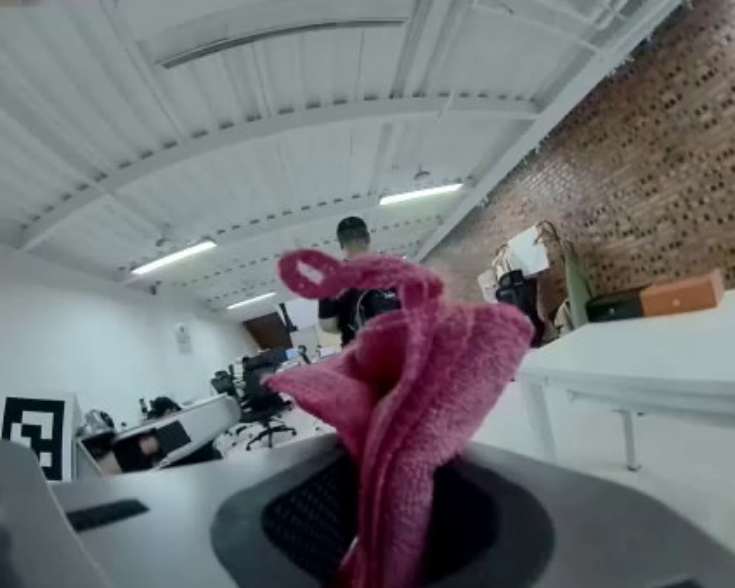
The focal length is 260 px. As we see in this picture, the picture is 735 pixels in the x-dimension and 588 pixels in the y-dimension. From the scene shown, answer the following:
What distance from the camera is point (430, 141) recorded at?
2.807 meters

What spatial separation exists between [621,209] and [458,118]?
1.915m

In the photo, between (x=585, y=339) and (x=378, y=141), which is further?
(x=378, y=141)

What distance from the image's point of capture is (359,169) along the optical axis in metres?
3.065

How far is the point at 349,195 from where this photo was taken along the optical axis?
11.845ft

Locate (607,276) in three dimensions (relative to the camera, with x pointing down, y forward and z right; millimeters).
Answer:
(-195, 2074, 2450)

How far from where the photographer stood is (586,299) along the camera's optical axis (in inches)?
79.76

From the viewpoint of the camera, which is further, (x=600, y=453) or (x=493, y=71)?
(x=493, y=71)

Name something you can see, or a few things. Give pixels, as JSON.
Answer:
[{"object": "bunched pink-red cloth", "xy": [404, 378]}]

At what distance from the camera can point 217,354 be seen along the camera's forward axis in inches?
211.32

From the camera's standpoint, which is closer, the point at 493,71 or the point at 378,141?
the point at 493,71

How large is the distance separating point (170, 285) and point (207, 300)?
1343 millimetres

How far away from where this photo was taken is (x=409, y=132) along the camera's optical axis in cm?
259.5

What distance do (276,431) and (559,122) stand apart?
16.323 feet

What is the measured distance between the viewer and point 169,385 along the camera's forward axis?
3531 mm

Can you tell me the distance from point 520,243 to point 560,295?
0.855 metres

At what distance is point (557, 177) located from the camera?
2.361 metres

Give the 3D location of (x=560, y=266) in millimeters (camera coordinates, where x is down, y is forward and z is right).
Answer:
(-348, 2675, 2314)
